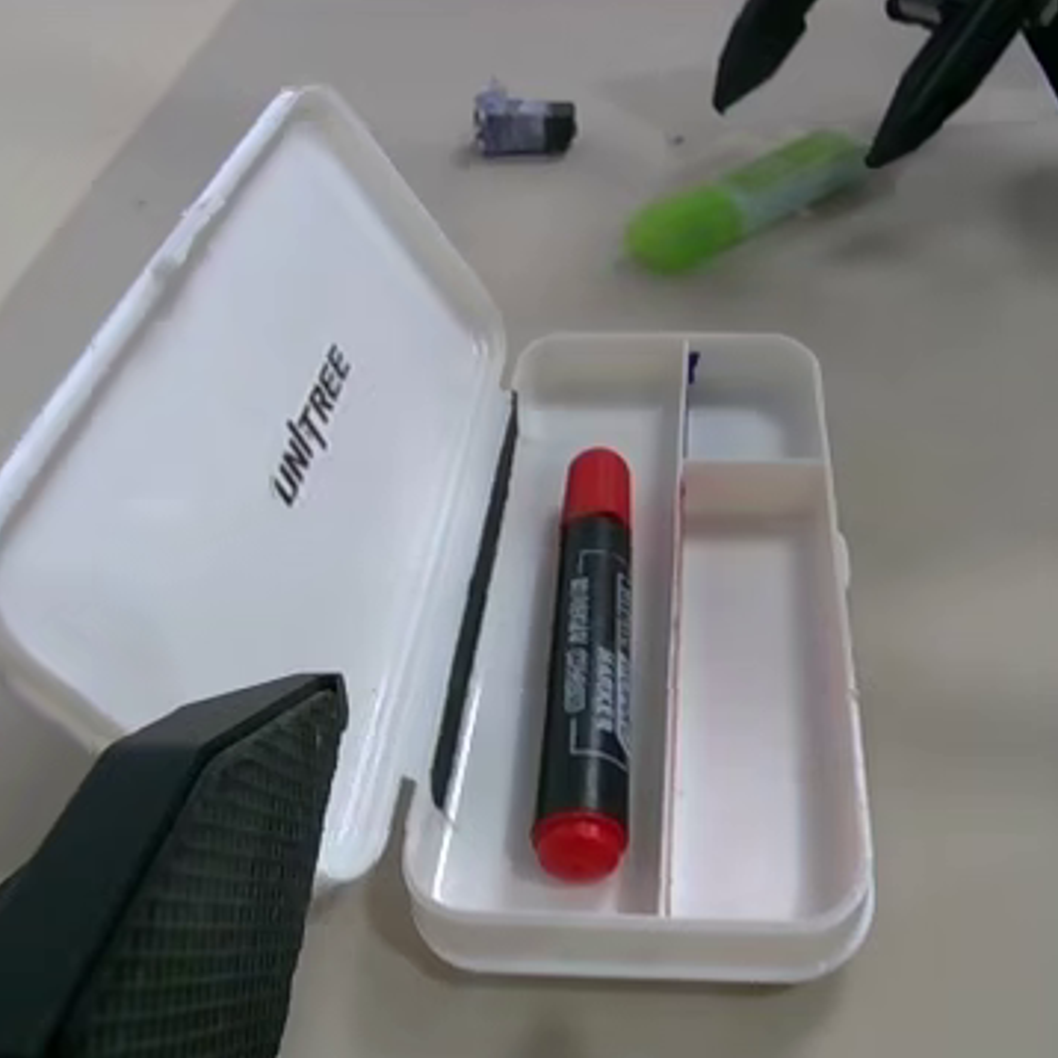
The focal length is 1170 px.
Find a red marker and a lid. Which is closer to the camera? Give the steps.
Red marker: at (589, 657), depth ≈ 23.6 cm
Lid: at (234, 506), depth ≈ 19.5 cm
Depths: 19.5 < 23.6
Closer to the camera: lid
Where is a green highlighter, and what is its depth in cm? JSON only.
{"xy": [681, 229], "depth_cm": 35.4}
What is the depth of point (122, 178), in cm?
40.8
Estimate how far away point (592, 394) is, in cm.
31.1
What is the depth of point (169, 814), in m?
0.070
